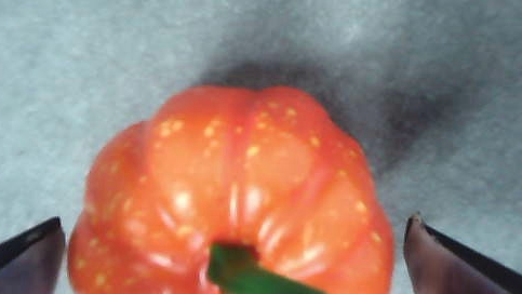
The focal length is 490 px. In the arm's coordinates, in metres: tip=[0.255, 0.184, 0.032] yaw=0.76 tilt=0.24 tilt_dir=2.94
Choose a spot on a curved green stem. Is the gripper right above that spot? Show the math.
Curved green stem: pixel (263, 284)
Going straight down, the gripper lands at: (236, 230)
Error right in the image: about 0.011 m
Error up in the image: about 0.009 m (measured in the arm's xy plane; from this camera angle, the point appears below the landing spot)
Image right, in the arm's axes = (cos(yaw), sin(yaw)) = (cos(0.76), sin(0.76)) = (0.725, 0.689)
Image up, in the arm's axes = (-sin(yaw), cos(yaw)) = (-0.689, 0.725)
Move = error right * image right + error up * image up = 0.011 * (0.725, 0.689) + 0.009 * (-0.689, 0.725) = (0.002, 0.014) m
New position = tip + move = (0.255, 0.184) + (0.002, 0.014) = (0.257, 0.198) m
Distance to move = sqrt(0.002^2 + 0.014^2) = 0.014 m
Lined up (within 0.02 m)? 0.014 < 0.02, so yes
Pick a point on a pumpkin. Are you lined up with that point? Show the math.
Pumpkin: pixel (230, 229)
Going straight down, the gripper lands at: (236, 230)
Error right in the image: about 0.004 m
Error up in the image: about 0.014 m
Image right, in the arm's axes = (cos(yaw), sin(yaw)) = (cos(0.76), sin(0.76)) = (0.725, 0.689)
Image up, in the arm's axes = (-sin(yaw), cos(yaw)) = (-0.689, 0.725)
Move = error right * image right + error up * image up = 0.004 * (0.725, 0.689) + 0.014 * (-0.689, 0.725) = (-0.007, 0.013) m
New position = tip + move = (0.255, 0.184) + (-0.007, 0.013) = (0.248, 0.197) m
Distance to move = sqrt((-0.007)^2 + 0.013^2) = 0.015 m
Lined up (within 0.02 m)? 0.015 < 0.02, so yes
